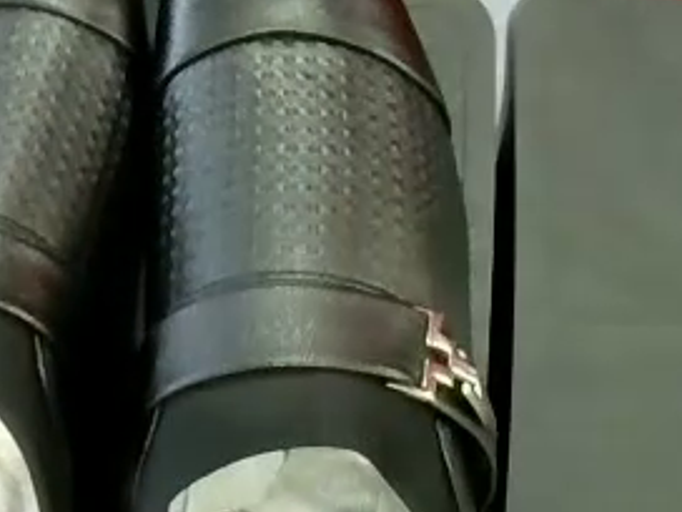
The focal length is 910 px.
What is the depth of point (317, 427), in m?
0.177
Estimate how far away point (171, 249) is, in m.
0.214
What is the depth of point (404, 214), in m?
0.211
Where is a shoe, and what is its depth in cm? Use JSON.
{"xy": [322, 412], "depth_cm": 17.8}
